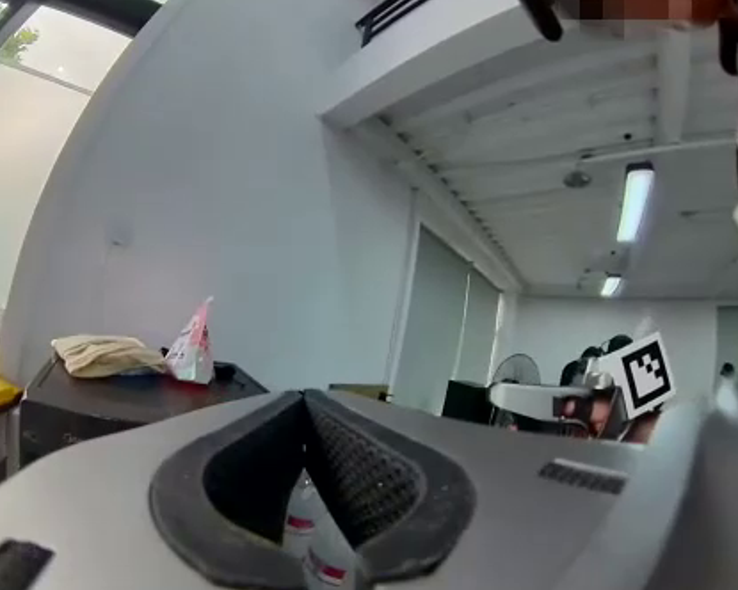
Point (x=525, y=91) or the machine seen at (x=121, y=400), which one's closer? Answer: The nearer to the camera, of the machine seen at (x=121, y=400) and point (x=525, y=91), is the machine seen at (x=121, y=400).
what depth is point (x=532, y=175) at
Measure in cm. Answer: The range from the camera to point (x=532, y=175) is 219.5 cm.
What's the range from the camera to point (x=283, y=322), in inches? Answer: Point (x=283, y=322) appears at a camera distance of 56.5 in.
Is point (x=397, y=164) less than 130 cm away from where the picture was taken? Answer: no
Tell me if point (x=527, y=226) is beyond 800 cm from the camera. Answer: no
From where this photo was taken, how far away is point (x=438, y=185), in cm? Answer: In this image, the depth of point (x=438, y=185) is roughly 249.4 cm.
